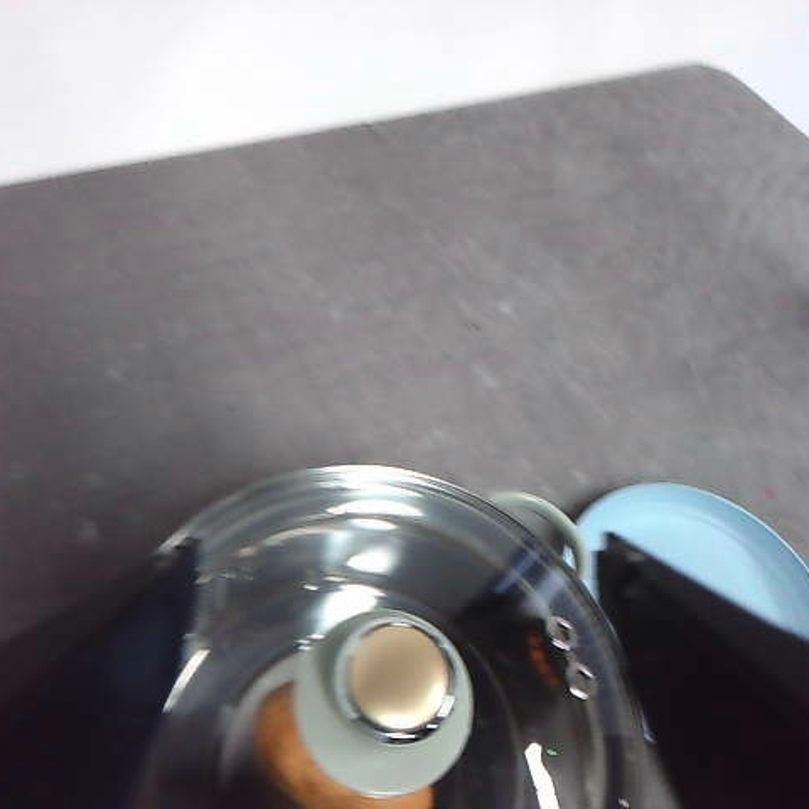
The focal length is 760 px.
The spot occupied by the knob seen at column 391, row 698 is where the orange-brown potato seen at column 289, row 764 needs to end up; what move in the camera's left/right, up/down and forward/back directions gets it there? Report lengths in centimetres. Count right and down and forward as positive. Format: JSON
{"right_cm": 4.7, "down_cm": -5.5, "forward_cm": -6.7}
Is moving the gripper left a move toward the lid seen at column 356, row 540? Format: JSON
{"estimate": true}
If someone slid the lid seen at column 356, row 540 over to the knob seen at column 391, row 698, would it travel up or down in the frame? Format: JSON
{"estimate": "down"}
